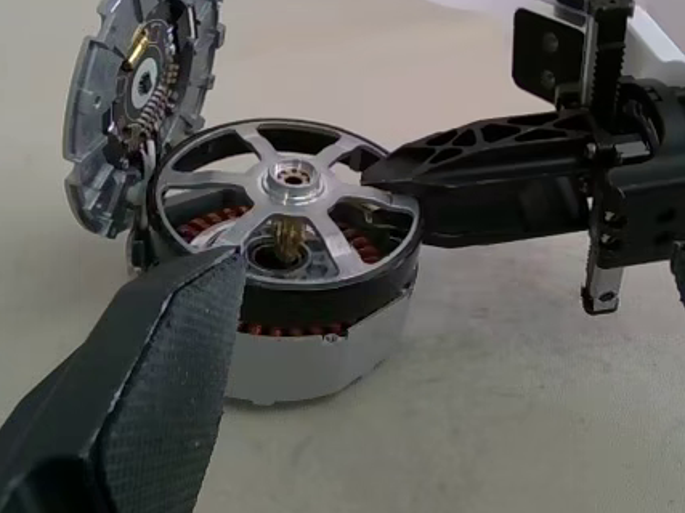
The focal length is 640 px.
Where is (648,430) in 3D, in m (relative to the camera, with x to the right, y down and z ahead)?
(0.103, 0.059, 0.211)

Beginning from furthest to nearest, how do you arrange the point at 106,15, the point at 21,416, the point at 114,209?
the point at 114,209, the point at 106,15, the point at 21,416

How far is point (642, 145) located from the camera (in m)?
0.18

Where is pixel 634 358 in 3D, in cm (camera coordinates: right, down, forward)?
(11.2, 3.9, 23.9)

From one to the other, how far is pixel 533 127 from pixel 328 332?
0.288ft

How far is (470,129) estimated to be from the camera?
19.3 centimetres

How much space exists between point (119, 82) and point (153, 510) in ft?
0.39

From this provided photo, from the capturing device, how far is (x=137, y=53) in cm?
16.0

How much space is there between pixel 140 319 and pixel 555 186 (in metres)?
0.15

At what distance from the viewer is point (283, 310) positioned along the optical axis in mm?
173

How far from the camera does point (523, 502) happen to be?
0.18 m

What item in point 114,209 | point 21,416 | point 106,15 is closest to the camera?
point 21,416

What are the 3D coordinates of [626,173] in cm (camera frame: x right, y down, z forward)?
(7.8, -2.3, 16.9)

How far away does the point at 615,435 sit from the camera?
0.21 meters

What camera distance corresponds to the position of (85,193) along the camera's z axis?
0.531 feet

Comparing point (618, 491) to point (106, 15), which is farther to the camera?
point (618, 491)

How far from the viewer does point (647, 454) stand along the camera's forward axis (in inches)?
7.95

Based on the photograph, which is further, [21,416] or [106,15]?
[106,15]

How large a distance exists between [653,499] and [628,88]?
0.408ft

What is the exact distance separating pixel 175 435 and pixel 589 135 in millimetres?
152

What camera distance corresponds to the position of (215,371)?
0.09 m
